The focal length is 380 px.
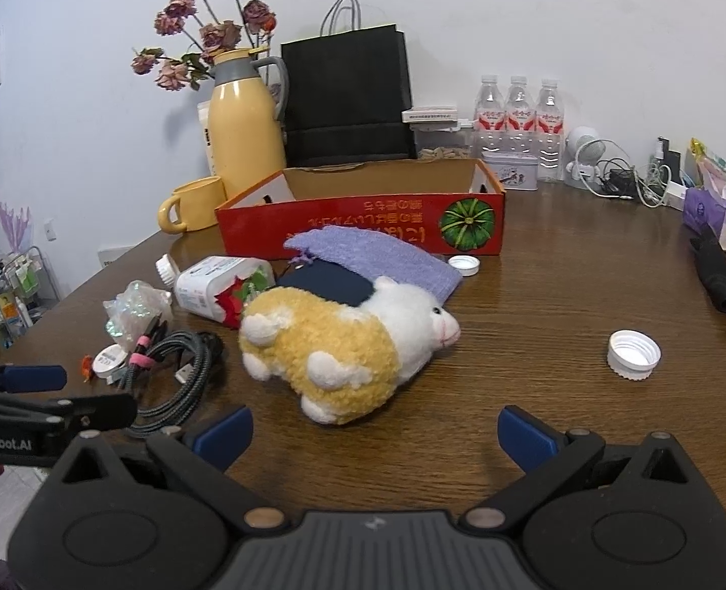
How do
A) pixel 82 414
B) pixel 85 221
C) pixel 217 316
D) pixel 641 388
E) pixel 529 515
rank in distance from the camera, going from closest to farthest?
pixel 529 515
pixel 82 414
pixel 641 388
pixel 217 316
pixel 85 221

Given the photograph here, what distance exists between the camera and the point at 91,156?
1017 millimetres

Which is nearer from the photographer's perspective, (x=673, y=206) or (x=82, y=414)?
(x=82, y=414)

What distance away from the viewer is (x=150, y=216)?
42.36 inches

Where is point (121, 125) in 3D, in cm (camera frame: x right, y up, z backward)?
(-77.4, 55.4, -93.2)

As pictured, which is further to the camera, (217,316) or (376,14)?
(376,14)

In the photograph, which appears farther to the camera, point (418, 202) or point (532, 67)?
point (532, 67)

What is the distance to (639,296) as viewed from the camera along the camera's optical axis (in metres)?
0.296

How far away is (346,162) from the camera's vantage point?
73.0cm

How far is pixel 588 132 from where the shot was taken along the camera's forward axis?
612 mm

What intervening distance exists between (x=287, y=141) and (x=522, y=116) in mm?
488

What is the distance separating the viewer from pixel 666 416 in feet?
0.571

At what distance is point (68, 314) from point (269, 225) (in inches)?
12.35

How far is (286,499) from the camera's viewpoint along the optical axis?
170mm

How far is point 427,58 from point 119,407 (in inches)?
31.86

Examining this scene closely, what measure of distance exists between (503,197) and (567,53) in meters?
0.550

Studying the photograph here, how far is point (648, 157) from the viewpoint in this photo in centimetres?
62.9

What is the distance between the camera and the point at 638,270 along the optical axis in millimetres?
341

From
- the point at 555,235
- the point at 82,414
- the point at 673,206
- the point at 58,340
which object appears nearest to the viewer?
the point at 82,414

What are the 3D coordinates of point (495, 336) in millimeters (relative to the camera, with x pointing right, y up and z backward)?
(100, -31, -271)

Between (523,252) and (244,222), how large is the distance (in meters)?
0.320

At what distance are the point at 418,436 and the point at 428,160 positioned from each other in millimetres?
475

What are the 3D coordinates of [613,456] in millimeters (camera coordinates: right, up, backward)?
(63, -40, -73)
